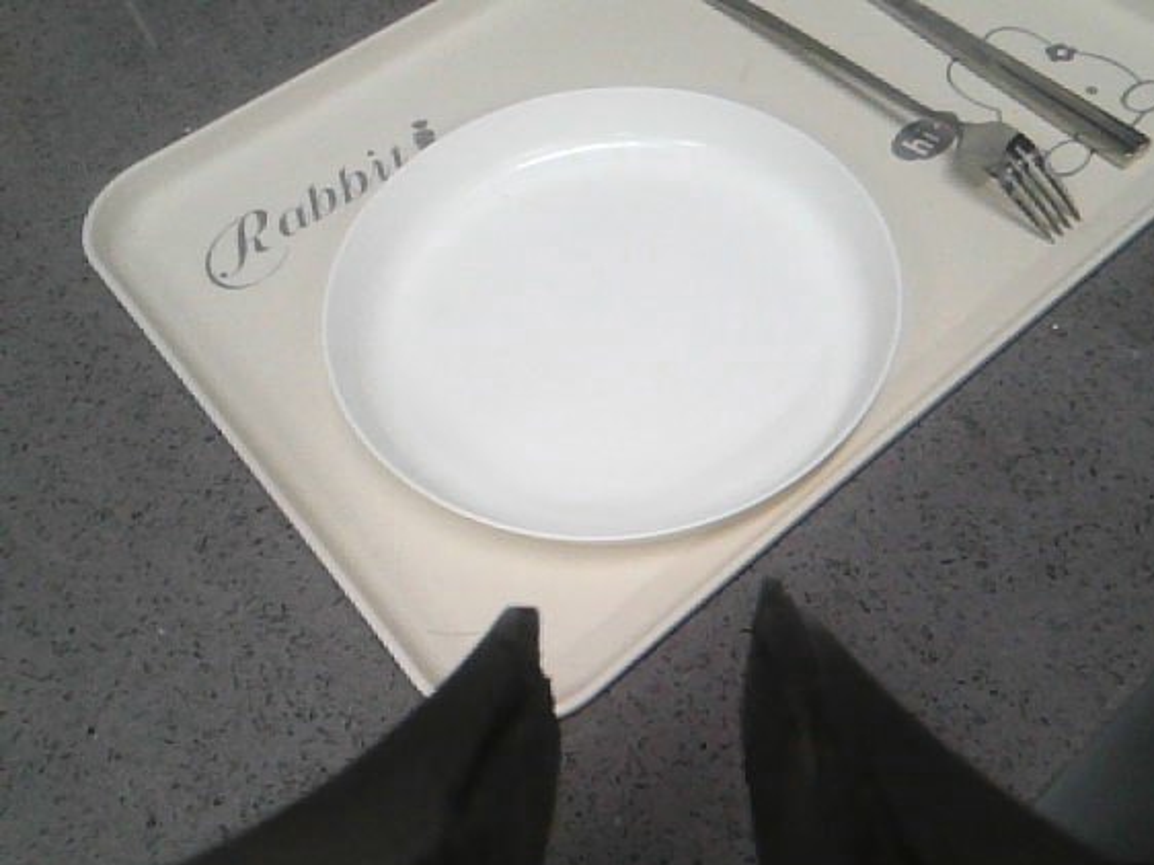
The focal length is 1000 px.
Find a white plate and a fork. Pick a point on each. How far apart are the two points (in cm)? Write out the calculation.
White plate: at (612, 309), depth ≈ 34.0 cm
Fork: at (992, 153), depth ≈ 34.9 cm
Gap across the image ≈ 14.2 cm
Depth gap = 34.9 - 34.0 = 0.9 cm
Total distance = √(gap across the image² + depth gap²) = √(14.2² + 0.9²) = 14.2 cm
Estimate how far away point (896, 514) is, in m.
0.299
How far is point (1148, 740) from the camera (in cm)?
26.2
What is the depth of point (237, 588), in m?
0.297
